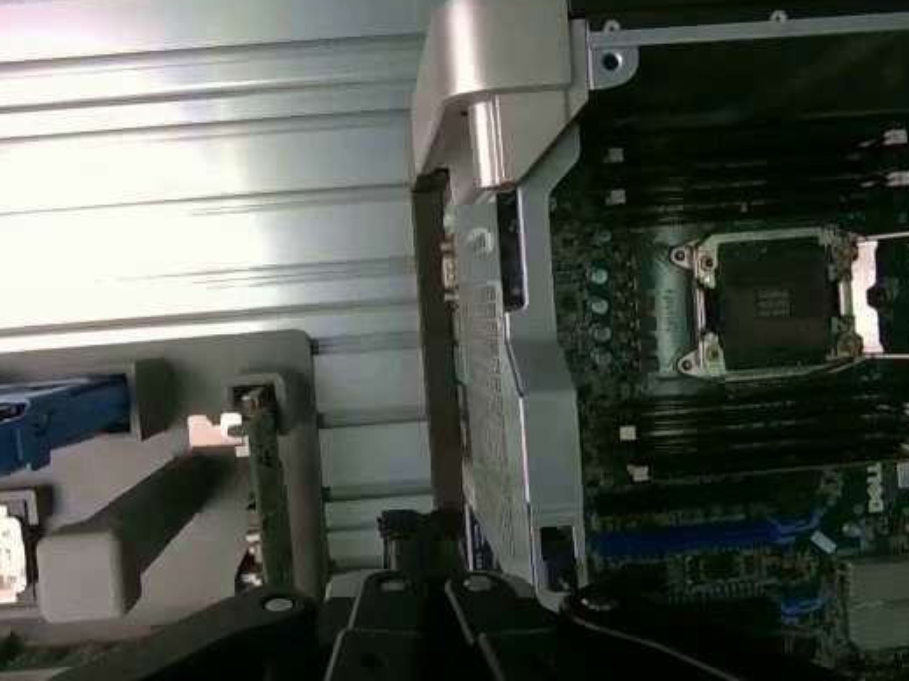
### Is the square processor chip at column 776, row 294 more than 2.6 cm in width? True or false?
true

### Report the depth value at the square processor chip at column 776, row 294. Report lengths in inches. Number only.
13.9

